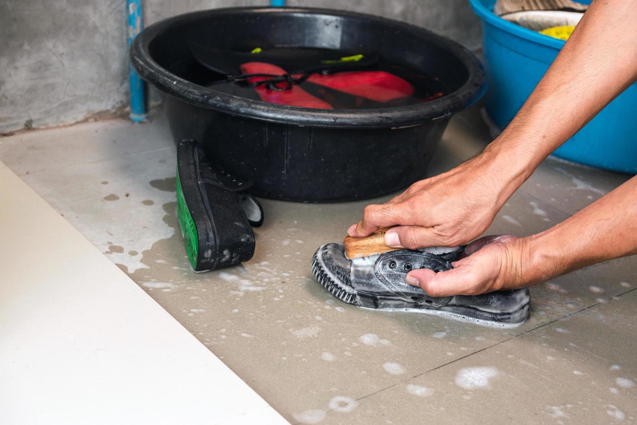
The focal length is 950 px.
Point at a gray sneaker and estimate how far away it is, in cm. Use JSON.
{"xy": [404, 296], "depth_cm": 117.9}
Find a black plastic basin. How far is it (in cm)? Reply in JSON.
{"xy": [309, 132], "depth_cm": 130.1}
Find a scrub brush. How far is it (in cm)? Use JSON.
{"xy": [378, 247], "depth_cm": 117.9}
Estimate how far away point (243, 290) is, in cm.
120.9
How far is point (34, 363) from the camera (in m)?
1.06
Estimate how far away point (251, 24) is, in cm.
166.1
